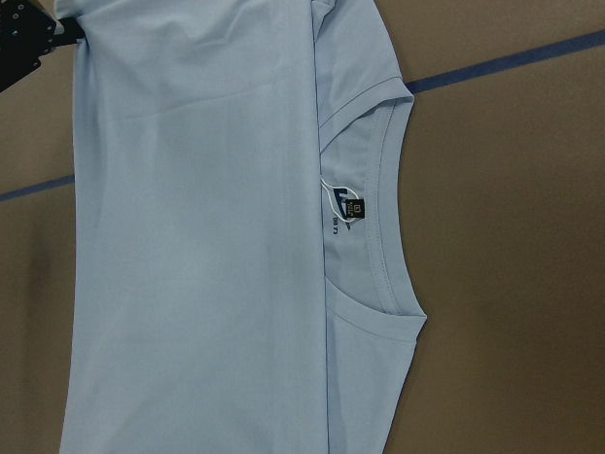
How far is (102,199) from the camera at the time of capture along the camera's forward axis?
48.5 cm

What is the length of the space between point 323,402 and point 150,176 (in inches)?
10.98

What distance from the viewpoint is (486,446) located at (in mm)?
277

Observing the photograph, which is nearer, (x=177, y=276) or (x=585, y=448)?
(x=585, y=448)

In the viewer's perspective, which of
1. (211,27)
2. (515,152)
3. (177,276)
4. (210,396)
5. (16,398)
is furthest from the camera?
(16,398)

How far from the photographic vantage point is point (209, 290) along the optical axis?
1.301 ft

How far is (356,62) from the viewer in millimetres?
365

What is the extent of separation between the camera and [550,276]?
0.28 m

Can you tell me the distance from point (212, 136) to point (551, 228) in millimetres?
295

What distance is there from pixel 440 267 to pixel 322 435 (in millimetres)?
147

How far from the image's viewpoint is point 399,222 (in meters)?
0.33

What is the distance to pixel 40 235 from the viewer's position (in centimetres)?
53.2

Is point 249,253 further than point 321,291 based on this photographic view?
Yes

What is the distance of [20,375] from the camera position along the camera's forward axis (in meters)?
0.51

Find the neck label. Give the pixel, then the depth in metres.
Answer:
[350, 204], 0.345 metres

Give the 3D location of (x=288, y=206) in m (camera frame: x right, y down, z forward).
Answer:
(-0.012, -0.017, 0.373)

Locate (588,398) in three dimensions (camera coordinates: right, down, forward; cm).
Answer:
(16.4, 9.8, 25.6)

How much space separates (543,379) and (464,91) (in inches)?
7.79
